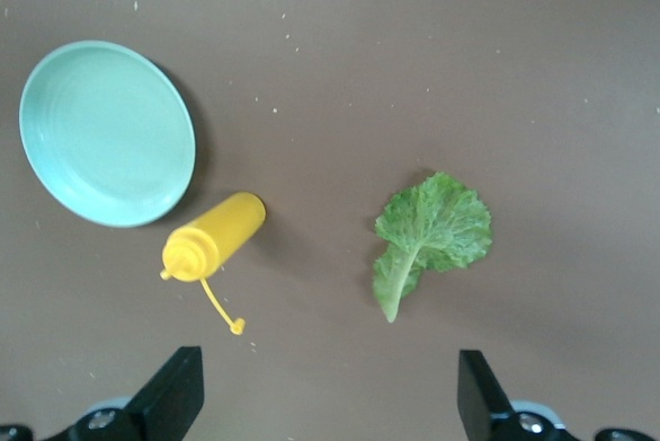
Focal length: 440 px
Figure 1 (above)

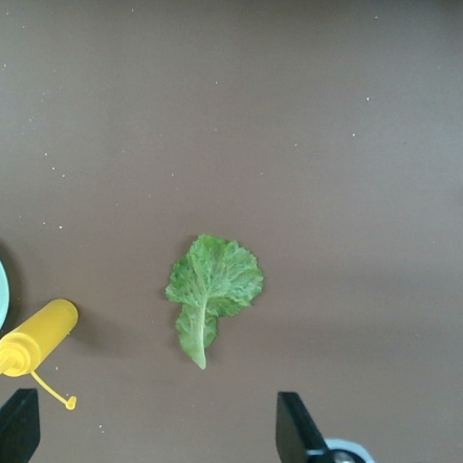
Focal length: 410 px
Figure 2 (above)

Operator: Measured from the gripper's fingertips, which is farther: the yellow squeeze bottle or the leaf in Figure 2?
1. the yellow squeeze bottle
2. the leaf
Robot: 2. the leaf
